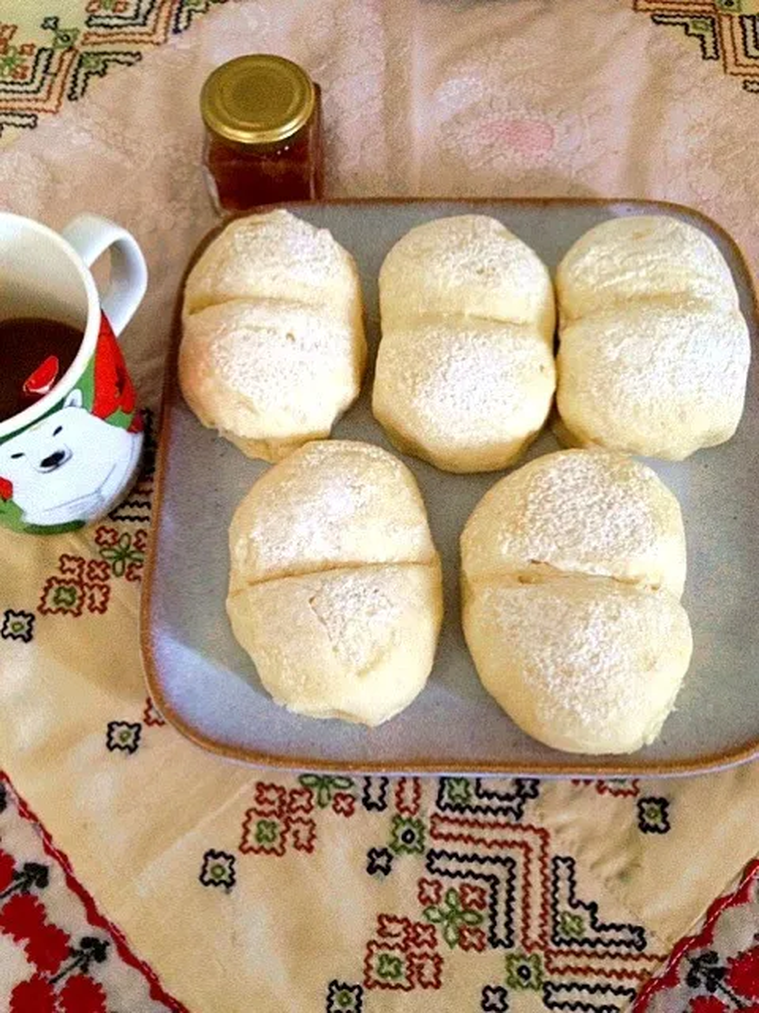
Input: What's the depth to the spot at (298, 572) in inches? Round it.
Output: 22 inches.
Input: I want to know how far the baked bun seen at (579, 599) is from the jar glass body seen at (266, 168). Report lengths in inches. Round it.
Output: 9 inches.
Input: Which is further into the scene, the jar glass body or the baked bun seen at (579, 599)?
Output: The jar glass body.
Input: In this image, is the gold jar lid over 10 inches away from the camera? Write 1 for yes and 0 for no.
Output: 1
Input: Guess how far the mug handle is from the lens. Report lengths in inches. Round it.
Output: 23 inches.
